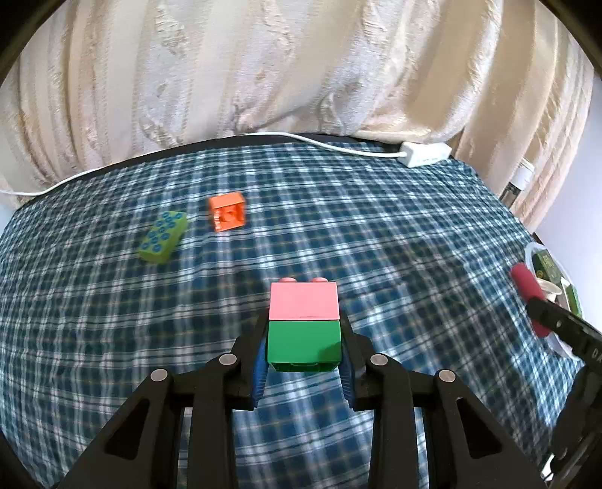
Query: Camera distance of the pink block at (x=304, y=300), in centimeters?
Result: About 10.3 cm
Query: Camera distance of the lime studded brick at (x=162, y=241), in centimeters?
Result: About 19.1 cm
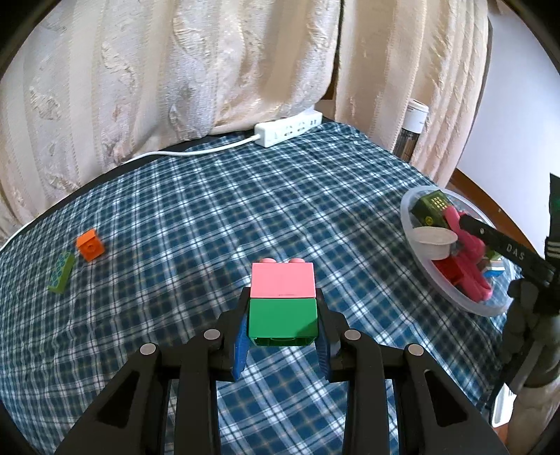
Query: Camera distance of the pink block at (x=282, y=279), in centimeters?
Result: About 10.3 cm
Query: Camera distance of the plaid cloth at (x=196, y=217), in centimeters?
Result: About 25.9 cm
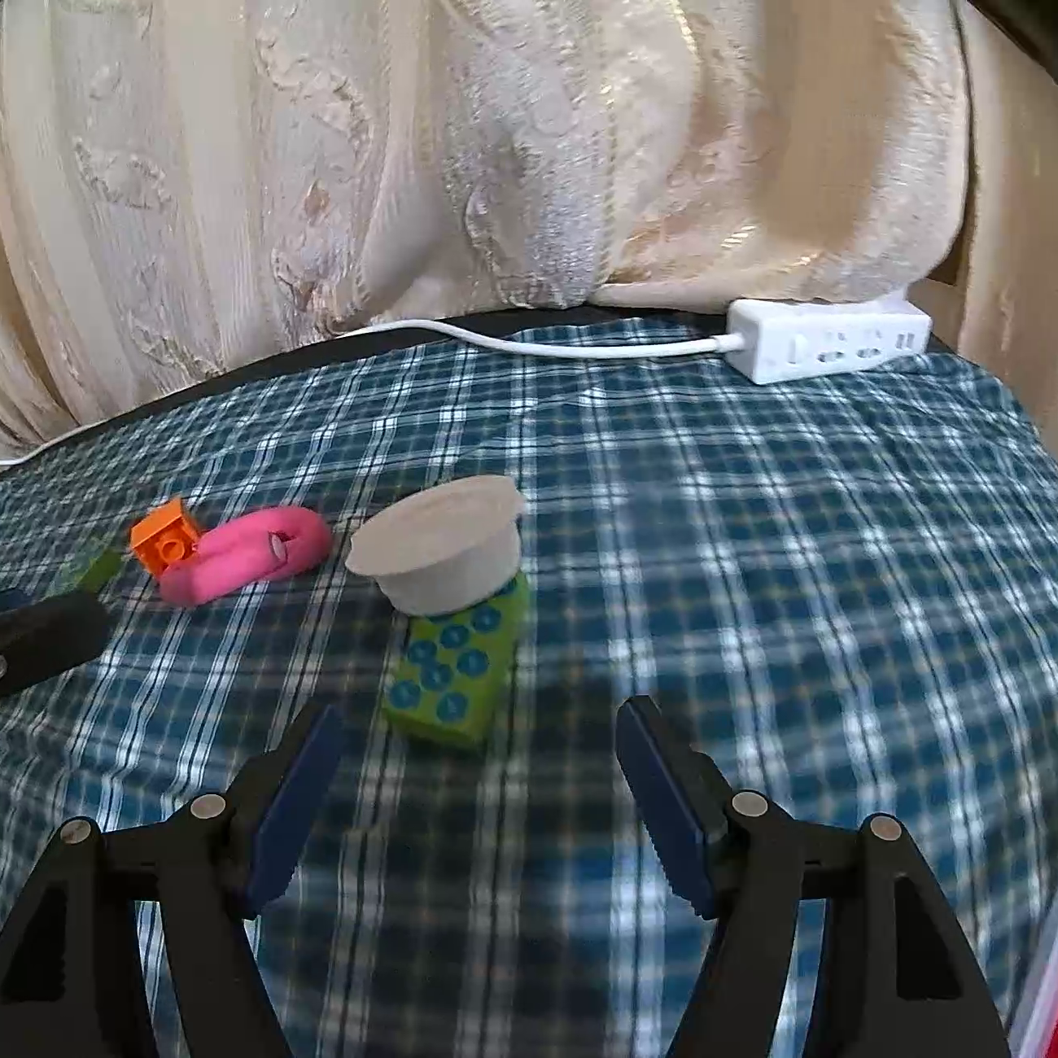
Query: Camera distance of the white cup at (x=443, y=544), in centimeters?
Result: About 15.2 cm
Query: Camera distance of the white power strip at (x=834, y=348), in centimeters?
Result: About 22.8 cm
